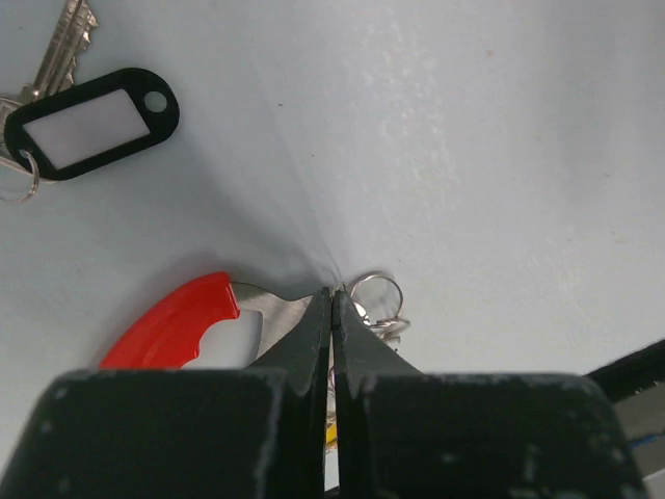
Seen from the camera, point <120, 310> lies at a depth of 15.0 cm.
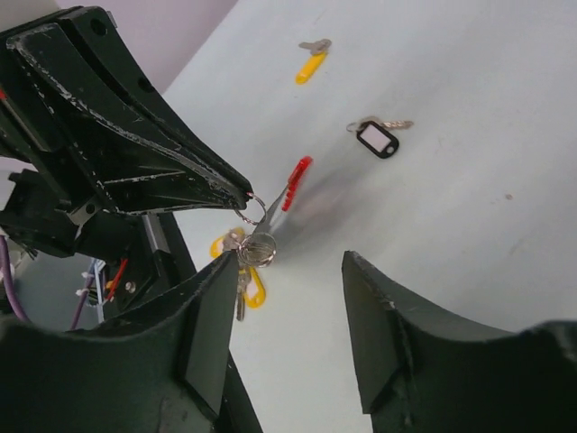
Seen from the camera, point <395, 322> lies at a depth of 7.8 cm.
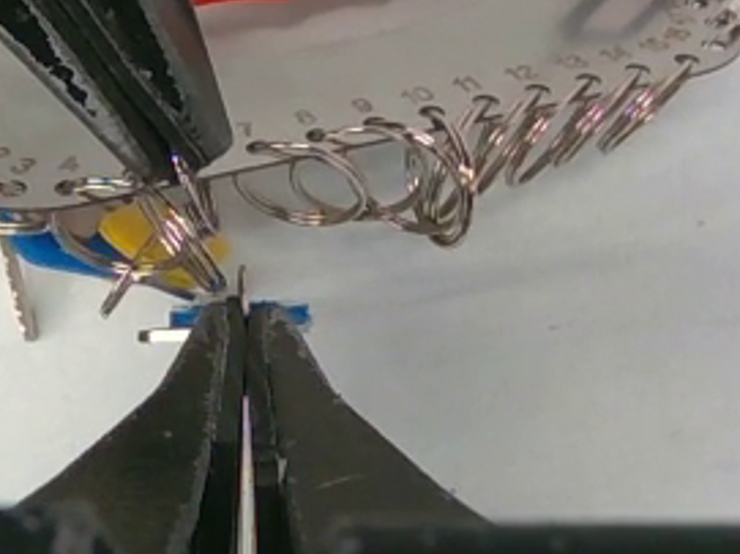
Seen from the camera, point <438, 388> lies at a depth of 24.0 cm.
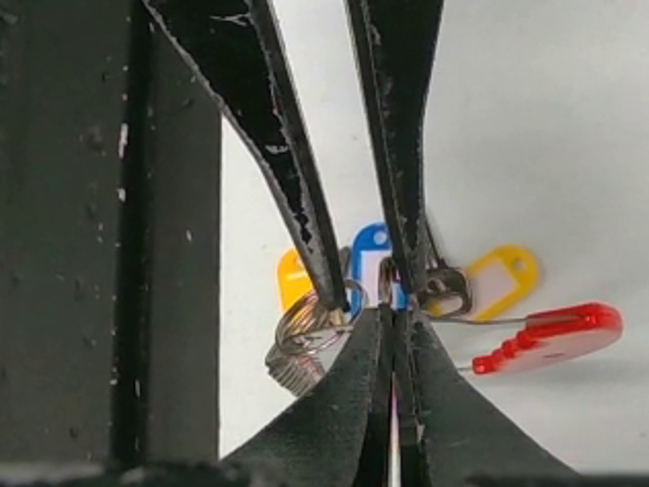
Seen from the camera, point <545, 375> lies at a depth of 30.3 cm.
